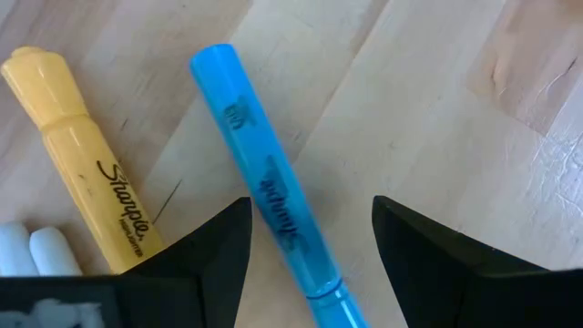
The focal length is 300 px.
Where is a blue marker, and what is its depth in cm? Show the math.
Location: (265, 193)
Edge pixels: (255, 202), (298, 181)
Apparent span = sqrt((298 - 255)**2 + (202 - 181)**2) = 48 px
Actual span ~ 1.7 cm
Distance from the camera = focal length * actual span / apparent span = 300 * 1.7 / 48 = 10.6 cm
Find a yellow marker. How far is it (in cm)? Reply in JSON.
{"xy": [89, 179], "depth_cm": 9.6}
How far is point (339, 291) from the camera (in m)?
0.108
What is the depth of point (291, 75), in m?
0.118
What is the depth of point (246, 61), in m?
0.117
